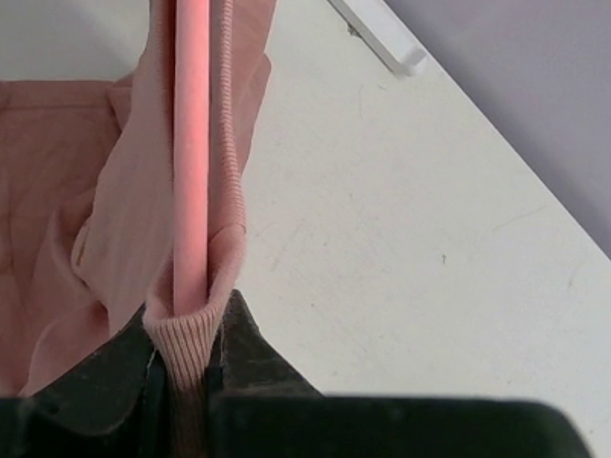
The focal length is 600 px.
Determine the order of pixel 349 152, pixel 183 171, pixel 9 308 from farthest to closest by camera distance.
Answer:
pixel 349 152 → pixel 9 308 → pixel 183 171

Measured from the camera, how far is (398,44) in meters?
0.669

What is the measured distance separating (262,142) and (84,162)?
6.95 inches

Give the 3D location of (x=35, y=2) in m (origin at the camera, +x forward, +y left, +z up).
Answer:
(0.521, 0.247, 0.209)

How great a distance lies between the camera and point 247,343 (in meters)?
0.103

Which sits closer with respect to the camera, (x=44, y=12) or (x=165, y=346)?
(x=165, y=346)

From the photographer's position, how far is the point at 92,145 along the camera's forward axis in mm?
519

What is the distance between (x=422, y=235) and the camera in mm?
660

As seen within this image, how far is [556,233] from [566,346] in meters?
0.129

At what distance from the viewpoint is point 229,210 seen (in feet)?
0.379

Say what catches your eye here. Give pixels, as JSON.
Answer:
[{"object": "hanger", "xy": [194, 44]}]

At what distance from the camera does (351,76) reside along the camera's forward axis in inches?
25.79

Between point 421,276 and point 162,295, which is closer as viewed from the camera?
point 162,295

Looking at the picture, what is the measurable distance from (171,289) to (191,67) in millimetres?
42

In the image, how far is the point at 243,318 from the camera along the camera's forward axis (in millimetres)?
118

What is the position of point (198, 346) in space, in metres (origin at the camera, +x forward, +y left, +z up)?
(0.097, 0.018, -0.019)

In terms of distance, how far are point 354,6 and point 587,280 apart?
419mm

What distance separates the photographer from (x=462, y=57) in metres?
0.702
